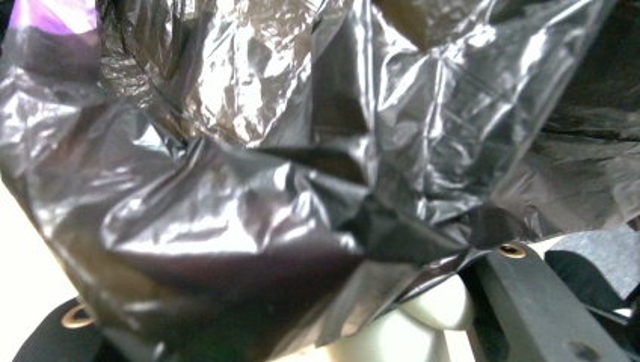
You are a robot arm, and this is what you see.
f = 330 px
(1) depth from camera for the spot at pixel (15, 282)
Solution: 11.0 inches
